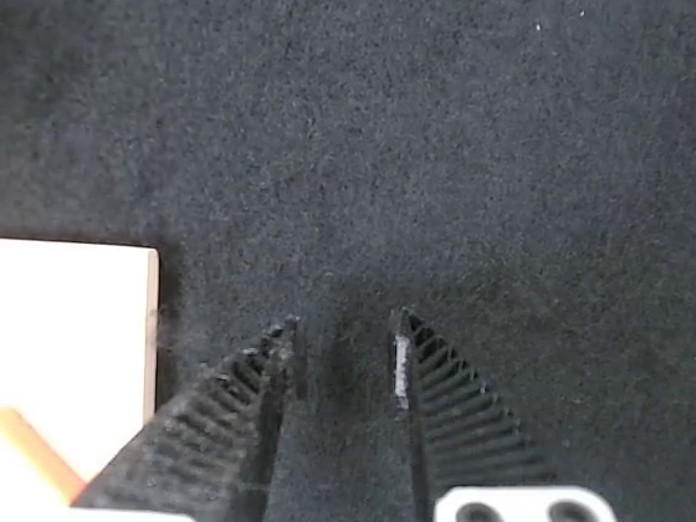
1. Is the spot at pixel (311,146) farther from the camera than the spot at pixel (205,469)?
Yes.
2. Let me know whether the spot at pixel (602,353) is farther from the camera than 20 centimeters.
No.
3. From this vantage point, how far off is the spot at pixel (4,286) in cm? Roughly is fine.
13
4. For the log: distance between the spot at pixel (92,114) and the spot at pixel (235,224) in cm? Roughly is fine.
4
